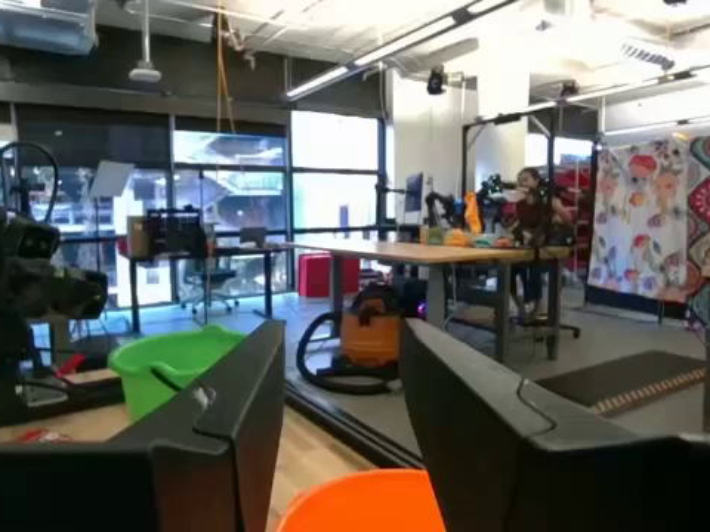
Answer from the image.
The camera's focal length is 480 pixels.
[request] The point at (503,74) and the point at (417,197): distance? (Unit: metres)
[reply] approximately 1.59 m
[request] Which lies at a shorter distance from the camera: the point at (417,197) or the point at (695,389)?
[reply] the point at (695,389)
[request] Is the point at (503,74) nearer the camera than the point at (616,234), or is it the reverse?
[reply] the point at (616,234)
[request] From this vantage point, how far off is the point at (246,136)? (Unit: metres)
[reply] approximately 4.97 m
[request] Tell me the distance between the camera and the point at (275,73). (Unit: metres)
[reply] approximately 5.07 m
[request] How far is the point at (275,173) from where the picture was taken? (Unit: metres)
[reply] approximately 5.14 m
